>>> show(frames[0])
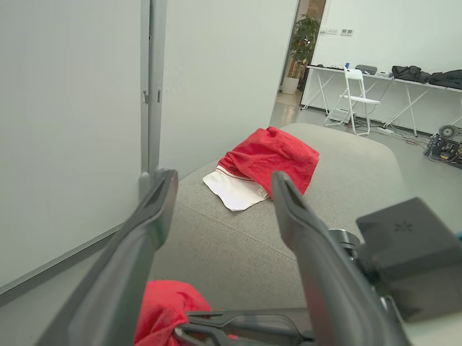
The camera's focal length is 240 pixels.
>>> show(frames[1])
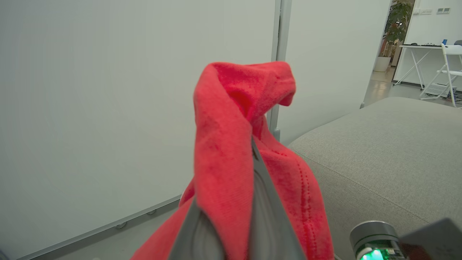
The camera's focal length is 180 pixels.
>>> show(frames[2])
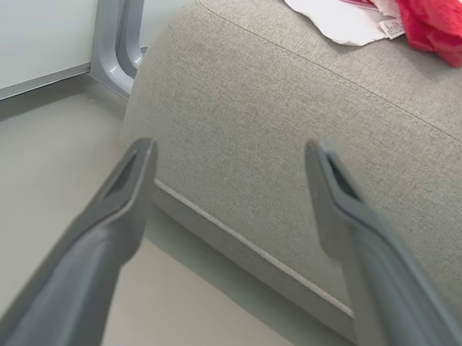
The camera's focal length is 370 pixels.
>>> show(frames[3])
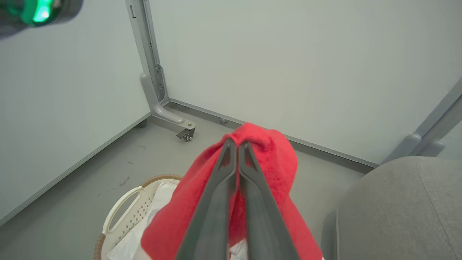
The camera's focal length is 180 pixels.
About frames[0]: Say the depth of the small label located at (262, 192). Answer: About 0.50 metres.
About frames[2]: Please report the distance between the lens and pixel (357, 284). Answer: That's 0.08 metres.
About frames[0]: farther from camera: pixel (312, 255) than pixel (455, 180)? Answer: no
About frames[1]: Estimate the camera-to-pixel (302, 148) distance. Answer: It's about 0.54 metres away.
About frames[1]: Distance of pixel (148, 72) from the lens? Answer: Its depth is about 0.49 metres.
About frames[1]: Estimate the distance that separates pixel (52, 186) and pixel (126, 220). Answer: That's roughly 0.26 metres.
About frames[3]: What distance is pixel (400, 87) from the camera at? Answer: Estimated at 0.46 metres.
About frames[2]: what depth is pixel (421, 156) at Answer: Estimated at 0.32 metres.
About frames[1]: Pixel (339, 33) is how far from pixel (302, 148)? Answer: approx 0.73 metres
